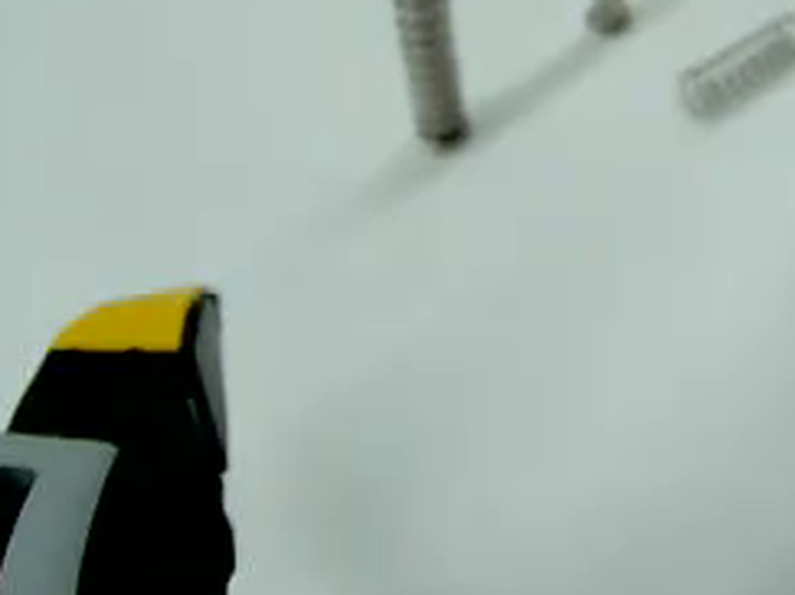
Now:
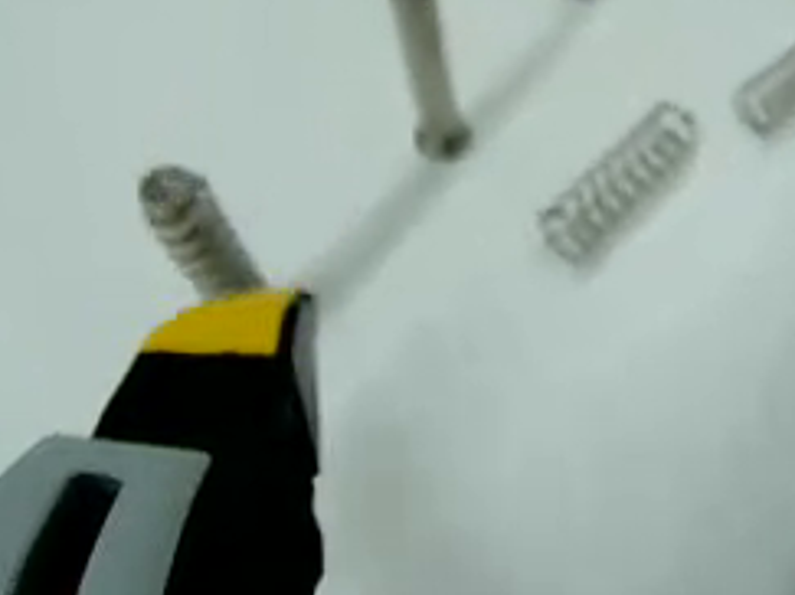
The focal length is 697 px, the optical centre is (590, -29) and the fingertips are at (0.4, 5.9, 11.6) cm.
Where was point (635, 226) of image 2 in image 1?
[754, 103]
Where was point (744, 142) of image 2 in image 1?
out of view
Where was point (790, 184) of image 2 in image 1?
out of view
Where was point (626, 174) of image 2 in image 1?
[751, 61]
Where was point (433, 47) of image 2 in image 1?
out of view
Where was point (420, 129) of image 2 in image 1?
[591, 10]
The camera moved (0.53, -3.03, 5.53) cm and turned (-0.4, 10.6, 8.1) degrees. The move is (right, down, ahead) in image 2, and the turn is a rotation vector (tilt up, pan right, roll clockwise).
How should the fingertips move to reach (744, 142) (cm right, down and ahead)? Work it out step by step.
In image 1: out of view, so can't triangulate
Depth ≈ 19.5 cm
Right of the camera ≈ 4.5 cm
Down from the camera ≈ 5.0 cm
From the fingertips = (right, down, depth) − fingertips = (4.5, 5.0, 19.5) − (0.4, 5.9, 11.6) = (4.1, -0.9, 7.9) cm
Would the fingertips close on that exact spot? no
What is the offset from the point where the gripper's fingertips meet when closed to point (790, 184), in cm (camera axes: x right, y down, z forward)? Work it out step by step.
In image 1: out of view, so can't triangulate
Depth ≈ 18.2 cm
Right of the camera ≈ 5.6 cm
Down from the camera ≈ 6.0 cm
From the fingertips = (right, down, depth) − fingertips = (5.6, 6.0, 18.2) − (0.4, 5.9, 11.6) = (5.2, 0.1, 6.6) cm
Would the fingertips close on that exact spot? no
